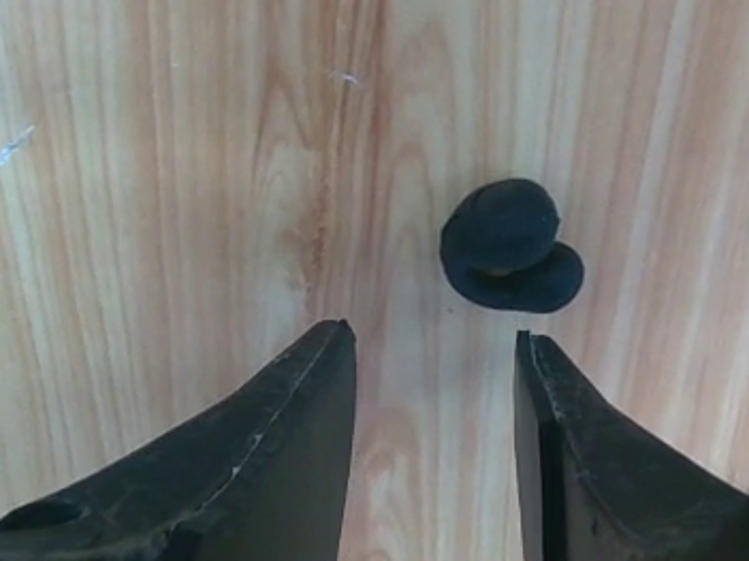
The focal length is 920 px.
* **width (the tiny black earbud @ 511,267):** 0.020 m
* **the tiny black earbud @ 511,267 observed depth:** 0.158 m
